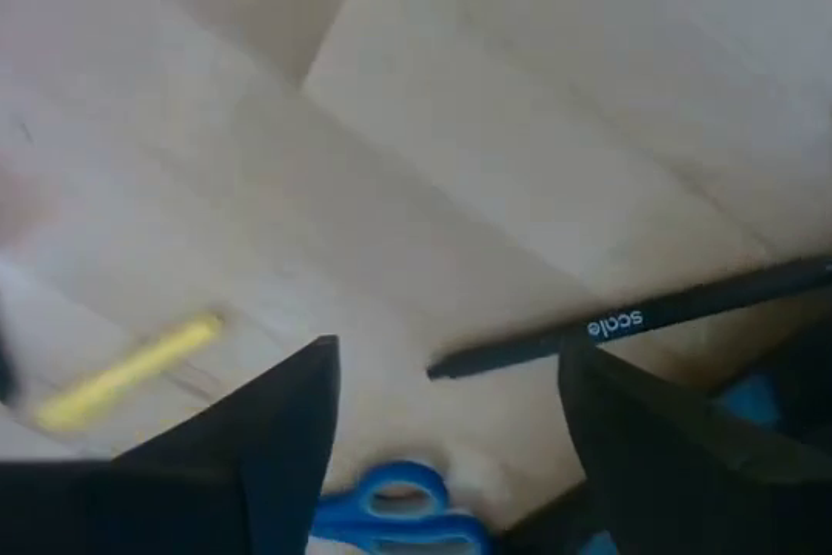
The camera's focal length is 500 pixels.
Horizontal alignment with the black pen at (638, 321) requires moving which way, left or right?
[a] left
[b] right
b
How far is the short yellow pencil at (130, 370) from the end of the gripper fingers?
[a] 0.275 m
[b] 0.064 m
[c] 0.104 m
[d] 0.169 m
d
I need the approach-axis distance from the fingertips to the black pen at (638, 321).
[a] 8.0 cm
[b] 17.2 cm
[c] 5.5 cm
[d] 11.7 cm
c
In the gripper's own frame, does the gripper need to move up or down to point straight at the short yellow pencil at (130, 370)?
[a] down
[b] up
a
